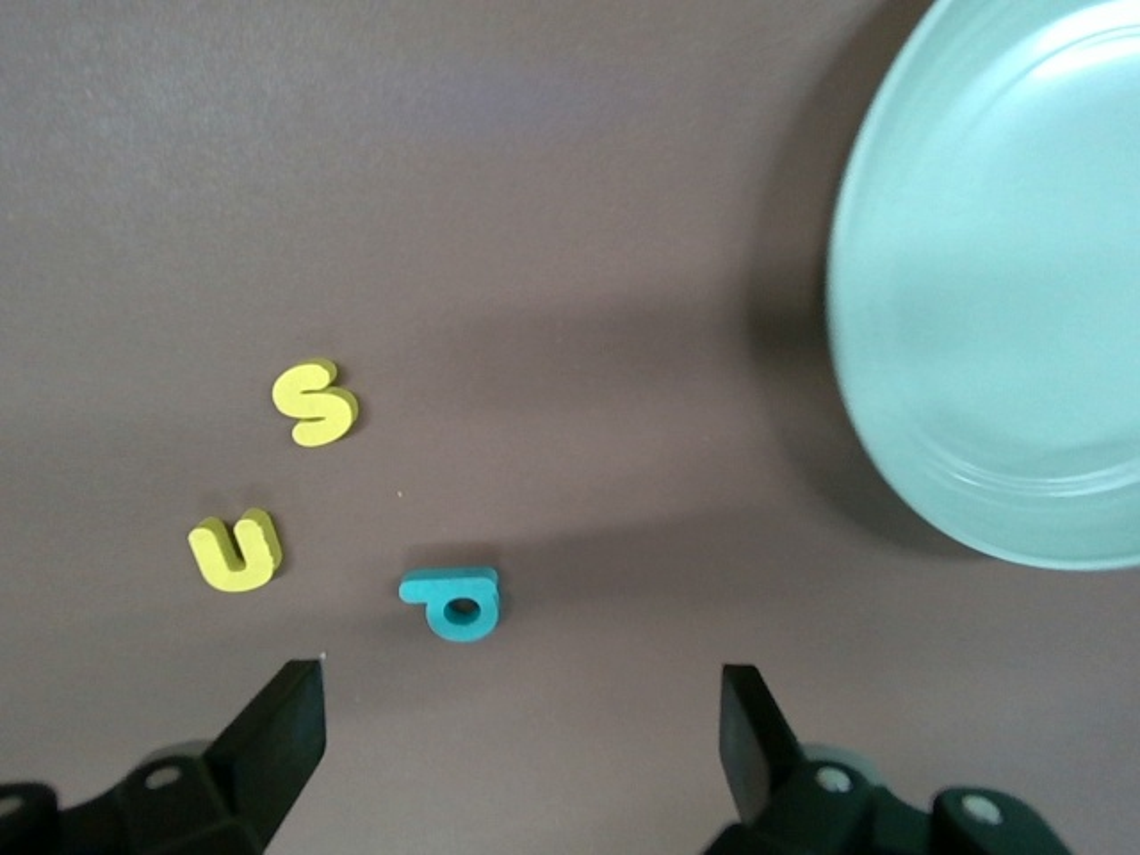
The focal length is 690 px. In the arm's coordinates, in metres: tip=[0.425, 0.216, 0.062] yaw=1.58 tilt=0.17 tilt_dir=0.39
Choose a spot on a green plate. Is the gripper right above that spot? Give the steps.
Green plate: pixel (998, 303)
Going straight down, the gripper lands at: (526, 551)
Gap right in the image ≈ 0.149 m
Gap up in the image ≈ 0.080 m
Image right, in the arm's axes = (cos(yaw), sin(yaw)) = (cos(1.58), sin(1.58)) = (-0.009, 1.000)
Image up, in the arm's axes = (-sin(yaw), cos(yaw)) = (-1.000, -0.009)
Move = gap right × image right + gap up × image up = 0.149 × (-0.009, 1.000) + 0.080 × (-1.000, -0.009) = (-0.081, 0.148) m
New position = tip + move = (0.425, 0.216) + (-0.081, 0.148) = (0.344, 0.364) m
Length of the move = √((-0.081)² + 0.148²) = 0.169 m
Lined up (within 0.02 m)? 0.169 ≥ 0.02, so no
